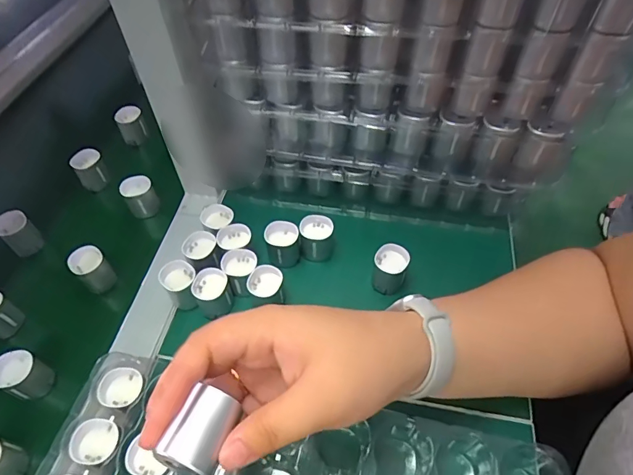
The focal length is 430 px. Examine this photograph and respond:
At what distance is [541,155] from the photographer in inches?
13.95

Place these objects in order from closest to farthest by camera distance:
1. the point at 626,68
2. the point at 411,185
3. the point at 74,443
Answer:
1. the point at 74,443
2. the point at 626,68
3. the point at 411,185

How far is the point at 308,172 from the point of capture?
0.428 meters

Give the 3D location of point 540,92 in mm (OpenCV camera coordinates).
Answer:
(172, -112, 331)

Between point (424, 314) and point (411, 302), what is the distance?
0.012m

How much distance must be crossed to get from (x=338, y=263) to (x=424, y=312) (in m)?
0.174

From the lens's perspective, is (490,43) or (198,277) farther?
(198,277)

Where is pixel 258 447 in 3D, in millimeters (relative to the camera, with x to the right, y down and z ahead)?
(-28, 100, 205)

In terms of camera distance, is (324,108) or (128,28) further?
(324,108)

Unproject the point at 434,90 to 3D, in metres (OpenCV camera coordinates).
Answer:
(0.096, -0.119, 0.349)

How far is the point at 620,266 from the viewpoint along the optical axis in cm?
30.7

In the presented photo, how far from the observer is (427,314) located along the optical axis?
0.248m

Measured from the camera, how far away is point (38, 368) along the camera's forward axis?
0.346m

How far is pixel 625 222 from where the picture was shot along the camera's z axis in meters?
1.195

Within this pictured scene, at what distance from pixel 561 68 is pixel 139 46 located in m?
0.316

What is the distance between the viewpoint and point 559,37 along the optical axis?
29.4 centimetres

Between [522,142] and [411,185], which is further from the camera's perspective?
[411,185]

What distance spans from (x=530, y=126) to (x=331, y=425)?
0.282 meters

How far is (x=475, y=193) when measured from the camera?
417mm

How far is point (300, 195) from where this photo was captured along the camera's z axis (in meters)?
0.452

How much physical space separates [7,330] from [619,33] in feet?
1.744

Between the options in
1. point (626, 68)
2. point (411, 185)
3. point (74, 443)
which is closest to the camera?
point (74, 443)

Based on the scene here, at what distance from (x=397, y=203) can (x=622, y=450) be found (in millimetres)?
273
